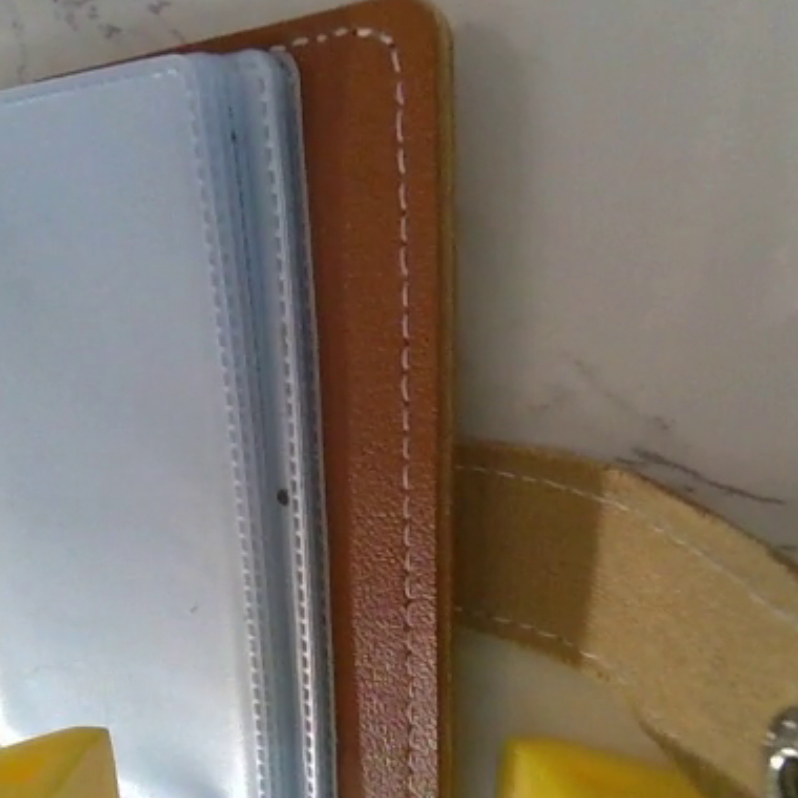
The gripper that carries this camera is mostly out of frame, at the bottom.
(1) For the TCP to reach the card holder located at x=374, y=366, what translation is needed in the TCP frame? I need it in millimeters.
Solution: Move the gripper 6 millimeters to the right, 46 millimeters up and 6 millimeters forward.
